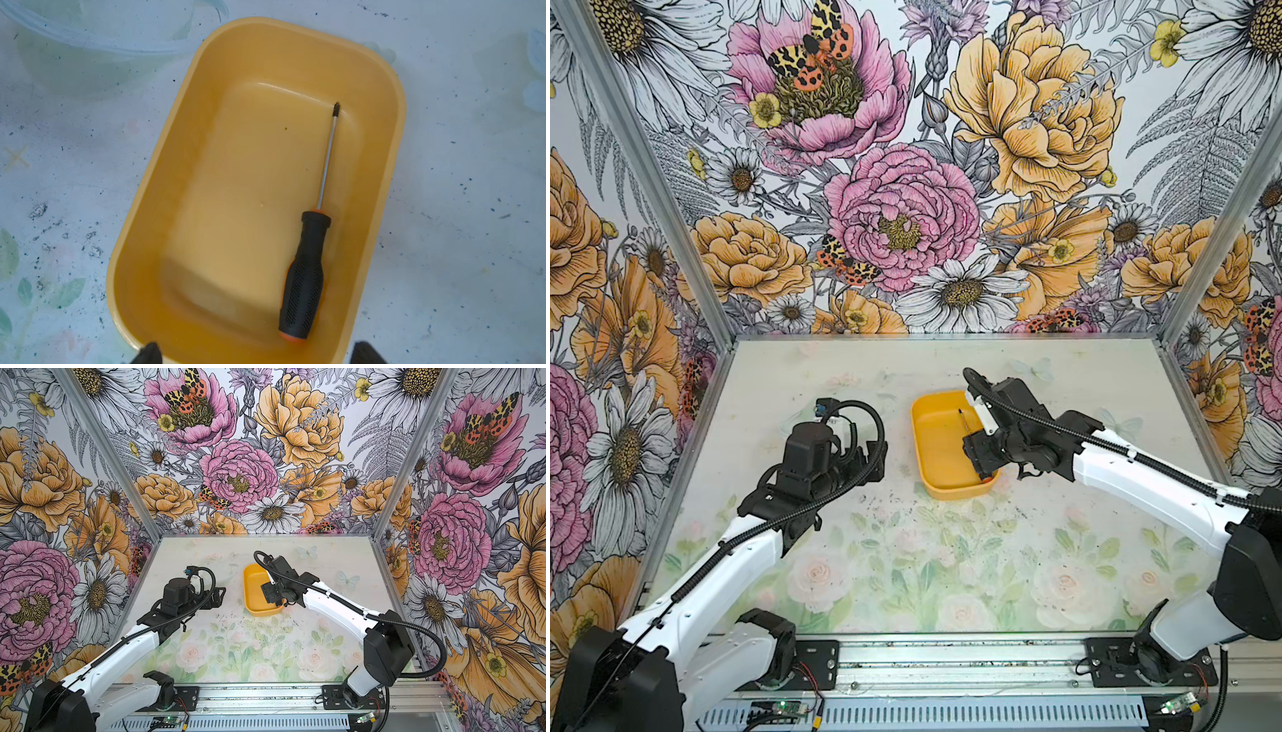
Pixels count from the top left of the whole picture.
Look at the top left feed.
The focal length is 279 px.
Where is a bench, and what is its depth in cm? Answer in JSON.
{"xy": [512, 237], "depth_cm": 24.2}
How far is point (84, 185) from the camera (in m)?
0.26
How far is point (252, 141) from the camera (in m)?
0.26
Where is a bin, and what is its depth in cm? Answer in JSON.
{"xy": [174, 151], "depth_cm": 21.5}
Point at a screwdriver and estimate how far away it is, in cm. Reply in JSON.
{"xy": [314, 227], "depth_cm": 23.0}
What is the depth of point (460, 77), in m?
0.27
